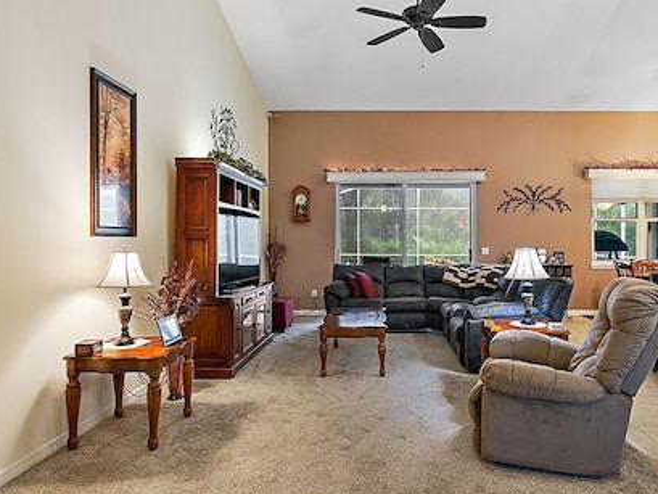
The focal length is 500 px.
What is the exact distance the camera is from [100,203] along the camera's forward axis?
12.1ft

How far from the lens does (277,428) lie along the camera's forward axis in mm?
3391

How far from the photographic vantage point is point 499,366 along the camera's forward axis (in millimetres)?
2604

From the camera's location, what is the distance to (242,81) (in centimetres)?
733

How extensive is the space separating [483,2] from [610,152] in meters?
3.81

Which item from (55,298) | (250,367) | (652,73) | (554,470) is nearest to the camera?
(554,470)

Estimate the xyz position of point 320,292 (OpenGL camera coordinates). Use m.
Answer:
(-0.11, -0.76, -8.54)

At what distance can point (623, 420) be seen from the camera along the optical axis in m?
2.48

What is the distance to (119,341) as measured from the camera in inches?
133

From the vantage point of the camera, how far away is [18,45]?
9.52ft

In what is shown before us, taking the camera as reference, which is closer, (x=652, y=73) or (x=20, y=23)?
(x=20, y=23)

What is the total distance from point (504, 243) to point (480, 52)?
3169 mm

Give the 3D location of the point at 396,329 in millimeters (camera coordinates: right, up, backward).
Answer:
(925, -1095, -6606)

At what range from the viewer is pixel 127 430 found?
3475 mm

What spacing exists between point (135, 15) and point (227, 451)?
349 cm

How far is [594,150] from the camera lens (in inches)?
317

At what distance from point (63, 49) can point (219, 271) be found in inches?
91.4

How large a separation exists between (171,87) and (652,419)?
4989 mm

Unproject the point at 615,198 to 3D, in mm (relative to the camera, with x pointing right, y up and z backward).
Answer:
(4976, 839, -8120)

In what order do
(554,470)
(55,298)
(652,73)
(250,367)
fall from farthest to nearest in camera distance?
(652,73) → (250,367) → (55,298) → (554,470)

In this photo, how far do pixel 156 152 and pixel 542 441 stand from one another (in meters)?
3.89

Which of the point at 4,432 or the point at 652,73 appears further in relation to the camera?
the point at 652,73
